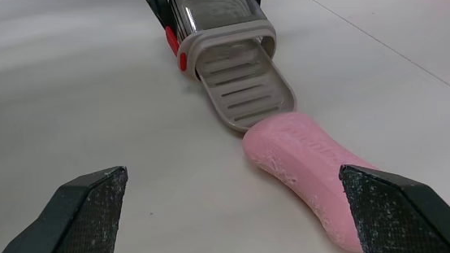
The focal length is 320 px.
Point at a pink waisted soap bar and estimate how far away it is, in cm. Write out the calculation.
Position in the image: (287, 144)
Edges: (300, 196), (345, 149)
Size in the image = √((345 - 300)² + (196 - 149)²) = 65 px
Physical size ≈ 3.3 cm
Distance = focal length · physical size / size in the image = 320 · 3.3 / 65 = 16.2 cm
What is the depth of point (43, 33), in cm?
31.2
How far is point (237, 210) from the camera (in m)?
0.161
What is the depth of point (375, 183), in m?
0.082
